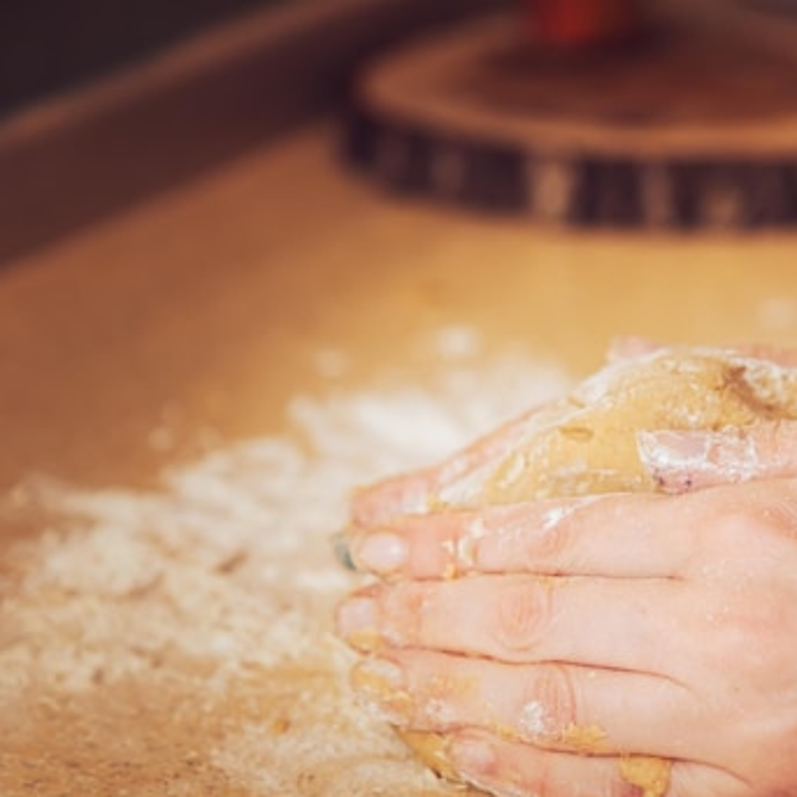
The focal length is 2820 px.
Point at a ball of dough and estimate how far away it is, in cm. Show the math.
Position in the image: (612, 465)
Edge pixels: (417, 754), (714, 349)
Size in the image = sqrt((714 - 417)^2 + (754 - 349)^2) = 502 px
True size: about 11.5 cm
Distance from the camera = focal length * true size / size in the image = 2820 * 11.5 / 502 = 64.6 cm
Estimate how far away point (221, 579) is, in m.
0.747
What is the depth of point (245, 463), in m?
0.824
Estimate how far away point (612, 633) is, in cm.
60.1
